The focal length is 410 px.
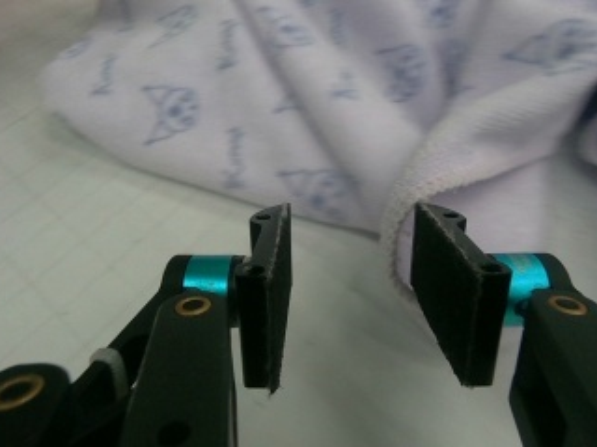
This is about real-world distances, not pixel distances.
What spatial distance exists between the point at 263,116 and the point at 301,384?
10.3cm

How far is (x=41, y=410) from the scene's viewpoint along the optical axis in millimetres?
50

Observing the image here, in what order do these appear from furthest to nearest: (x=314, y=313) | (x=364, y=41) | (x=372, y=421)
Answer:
1. (x=364, y=41)
2. (x=314, y=313)
3. (x=372, y=421)

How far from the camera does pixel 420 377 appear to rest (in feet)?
0.406

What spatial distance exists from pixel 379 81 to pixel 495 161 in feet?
0.198

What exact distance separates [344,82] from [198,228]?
0.267ft

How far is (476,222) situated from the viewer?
12.8 centimetres

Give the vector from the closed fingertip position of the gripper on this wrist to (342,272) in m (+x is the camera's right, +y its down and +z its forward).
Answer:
(0.004, 0.012, 0.035)

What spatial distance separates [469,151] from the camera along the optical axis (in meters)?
0.120

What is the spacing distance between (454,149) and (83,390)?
108 millimetres

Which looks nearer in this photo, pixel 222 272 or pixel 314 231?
pixel 222 272

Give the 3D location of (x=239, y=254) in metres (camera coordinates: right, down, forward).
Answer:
(-0.022, 0.012, 0.154)

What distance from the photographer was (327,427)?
0.119 m

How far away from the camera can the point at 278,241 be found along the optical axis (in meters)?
0.085

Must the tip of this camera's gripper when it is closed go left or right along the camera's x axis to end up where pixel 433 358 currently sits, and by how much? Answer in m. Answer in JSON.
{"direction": "right", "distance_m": 0.030}

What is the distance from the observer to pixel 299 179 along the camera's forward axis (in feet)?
0.509

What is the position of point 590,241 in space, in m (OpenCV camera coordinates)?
(0.107, 0.006, 0.145)

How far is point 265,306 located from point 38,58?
265 millimetres

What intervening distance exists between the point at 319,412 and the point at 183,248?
79mm

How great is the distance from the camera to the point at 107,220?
0.172 metres

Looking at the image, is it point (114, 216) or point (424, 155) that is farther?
point (114, 216)

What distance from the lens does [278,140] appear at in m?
0.163

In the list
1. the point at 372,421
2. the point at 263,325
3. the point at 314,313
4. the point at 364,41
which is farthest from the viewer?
the point at 364,41

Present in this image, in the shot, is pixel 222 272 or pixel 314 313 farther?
pixel 314 313

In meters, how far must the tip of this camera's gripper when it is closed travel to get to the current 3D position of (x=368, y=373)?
0.044

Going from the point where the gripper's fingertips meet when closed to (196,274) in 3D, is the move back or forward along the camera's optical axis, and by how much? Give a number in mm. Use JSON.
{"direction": "back", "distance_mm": 32}

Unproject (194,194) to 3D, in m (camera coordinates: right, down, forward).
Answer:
(-0.044, -0.012, 0.176)
